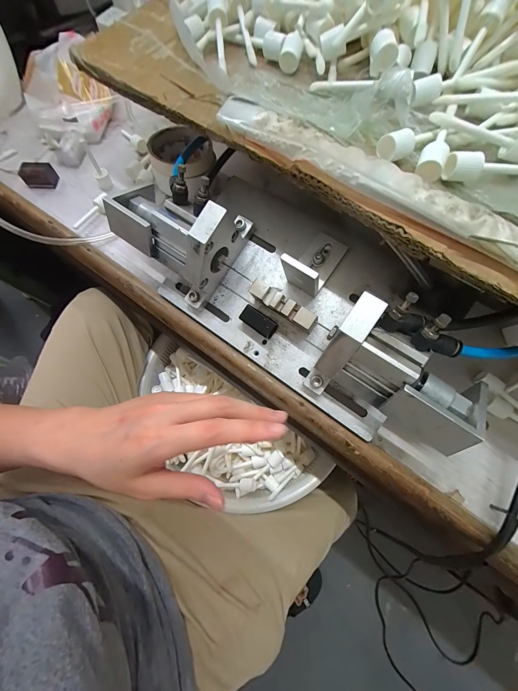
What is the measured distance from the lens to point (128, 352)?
1.316 ft

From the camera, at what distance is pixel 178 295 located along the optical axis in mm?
320

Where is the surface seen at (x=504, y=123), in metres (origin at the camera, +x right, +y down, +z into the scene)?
(0.195, -0.176, 0.219)

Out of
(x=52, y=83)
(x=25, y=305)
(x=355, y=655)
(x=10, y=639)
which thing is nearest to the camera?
(x=10, y=639)

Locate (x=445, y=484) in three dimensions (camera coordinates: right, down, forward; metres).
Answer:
(0.178, 0.133, 0.264)

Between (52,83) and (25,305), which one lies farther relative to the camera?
(25,305)

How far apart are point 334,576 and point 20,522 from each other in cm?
94.4

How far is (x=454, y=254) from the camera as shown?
188 mm

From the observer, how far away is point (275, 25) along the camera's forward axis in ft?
0.851

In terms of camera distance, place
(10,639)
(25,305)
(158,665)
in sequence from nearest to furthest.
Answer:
(10,639) → (158,665) → (25,305)

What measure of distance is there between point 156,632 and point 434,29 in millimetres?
594

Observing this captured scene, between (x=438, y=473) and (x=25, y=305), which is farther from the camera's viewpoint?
(x=25, y=305)

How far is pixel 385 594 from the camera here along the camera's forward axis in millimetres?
829

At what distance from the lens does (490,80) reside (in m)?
0.223

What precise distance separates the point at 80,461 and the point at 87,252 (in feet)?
0.903

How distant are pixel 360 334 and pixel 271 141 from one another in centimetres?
16.4

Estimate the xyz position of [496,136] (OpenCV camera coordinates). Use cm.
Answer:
(18.6, -16.3, 21.6)

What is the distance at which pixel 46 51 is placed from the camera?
0.404 meters

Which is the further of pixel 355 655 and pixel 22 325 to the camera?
pixel 22 325

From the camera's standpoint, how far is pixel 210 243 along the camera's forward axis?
24.8 centimetres

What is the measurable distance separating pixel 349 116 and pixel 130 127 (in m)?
0.397

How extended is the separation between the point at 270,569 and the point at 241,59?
1.881 ft

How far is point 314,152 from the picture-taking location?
201 mm
